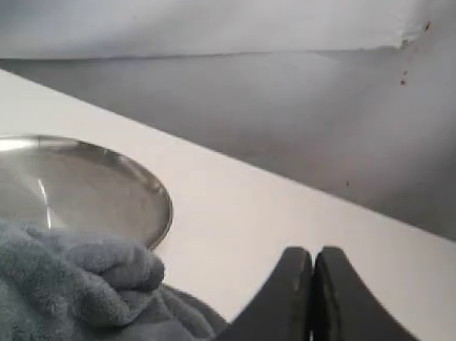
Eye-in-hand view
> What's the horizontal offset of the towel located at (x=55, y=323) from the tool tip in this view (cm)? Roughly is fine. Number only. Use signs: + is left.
17
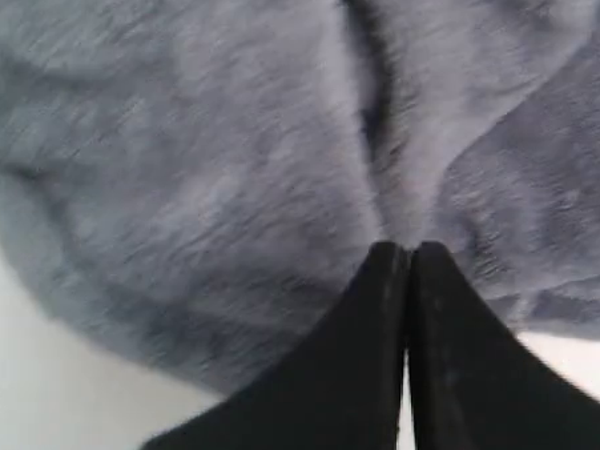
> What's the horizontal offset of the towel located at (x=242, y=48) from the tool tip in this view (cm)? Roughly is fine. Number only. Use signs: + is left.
4
